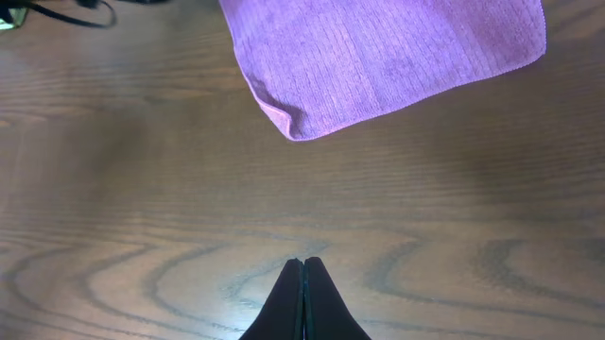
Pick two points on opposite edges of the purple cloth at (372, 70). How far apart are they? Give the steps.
Physical size ≈ 27.2 cm
Edges: (242, 70), (510, 70)
Apparent size = 510 − 242 = 268 px
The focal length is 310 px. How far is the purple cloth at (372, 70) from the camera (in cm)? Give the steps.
Depth = focal length × physical size / apparent size = 310 × 27.2 / 268 = 31.5 cm
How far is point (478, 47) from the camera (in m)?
0.30
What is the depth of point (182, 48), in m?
0.41
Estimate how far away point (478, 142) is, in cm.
27.9
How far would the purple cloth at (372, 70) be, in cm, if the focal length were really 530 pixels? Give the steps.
Depth = focal length × physical size / apparent size = 530 × 27.2 / 268 = 53.8 cm
